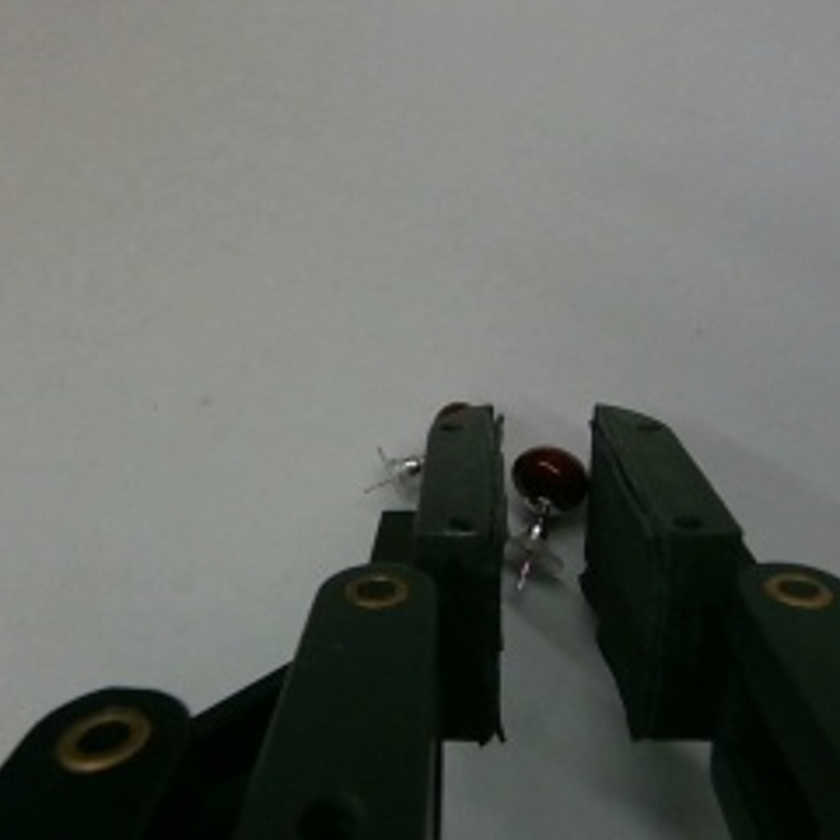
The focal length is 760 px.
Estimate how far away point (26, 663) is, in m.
0.116
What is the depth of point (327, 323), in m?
0.138
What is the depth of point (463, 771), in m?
0.102
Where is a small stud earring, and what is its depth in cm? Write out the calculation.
Location: (547, 474)
Opposite edges: (545, 573), (550, 451)
Span in the image = sqrt((550 - 545)**2 + (573 - 451)**2) = 122 px
Actual span ~ 1.5 cm
Depth = focal length * actual span / span in the image = 760 * 1.5 / 122 = 9.3 cm
